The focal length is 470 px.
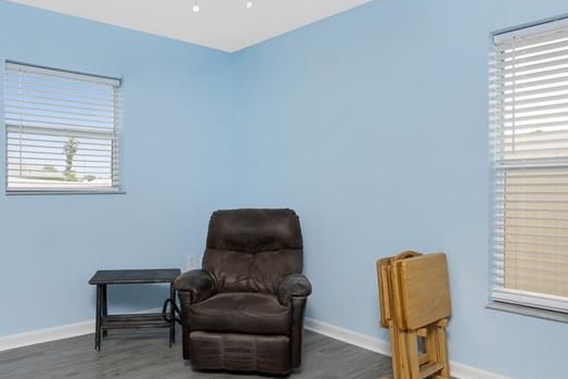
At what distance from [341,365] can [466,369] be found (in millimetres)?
742

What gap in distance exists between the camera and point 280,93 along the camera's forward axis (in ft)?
13.7

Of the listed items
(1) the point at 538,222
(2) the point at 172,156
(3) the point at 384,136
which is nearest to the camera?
(1) the point at 538,222

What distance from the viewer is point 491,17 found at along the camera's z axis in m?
2.98

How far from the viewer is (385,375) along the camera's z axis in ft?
10.0

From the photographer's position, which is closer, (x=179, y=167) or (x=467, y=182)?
(x=467, y=182)

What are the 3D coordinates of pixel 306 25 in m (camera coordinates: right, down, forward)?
(0.16, -1.37, 3.97)

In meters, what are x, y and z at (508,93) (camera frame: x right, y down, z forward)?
(1.30, -0.57, 3.00)

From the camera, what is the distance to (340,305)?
374 centimetres

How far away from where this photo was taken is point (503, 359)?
2906mm

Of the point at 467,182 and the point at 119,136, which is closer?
the point at 467,182

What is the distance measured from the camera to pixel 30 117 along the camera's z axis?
330cm

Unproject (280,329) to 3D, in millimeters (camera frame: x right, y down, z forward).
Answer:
(-43, 857, 2880)

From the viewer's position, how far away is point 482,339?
9.80ft

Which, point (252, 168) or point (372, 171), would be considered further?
point (252, 168)

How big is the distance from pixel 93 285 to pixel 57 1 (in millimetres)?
2118

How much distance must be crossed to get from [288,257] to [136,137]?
1644 millimetres

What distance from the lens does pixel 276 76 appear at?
421cm

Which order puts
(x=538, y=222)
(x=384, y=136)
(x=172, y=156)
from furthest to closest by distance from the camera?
(x=172, y=156)
(x=384, y=136)
(x=538, y=222)

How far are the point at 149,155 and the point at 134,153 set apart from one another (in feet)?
0.46

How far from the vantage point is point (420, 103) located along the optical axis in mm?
3272

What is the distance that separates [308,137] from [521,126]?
156 cm

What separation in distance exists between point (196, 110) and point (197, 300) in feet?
6.50
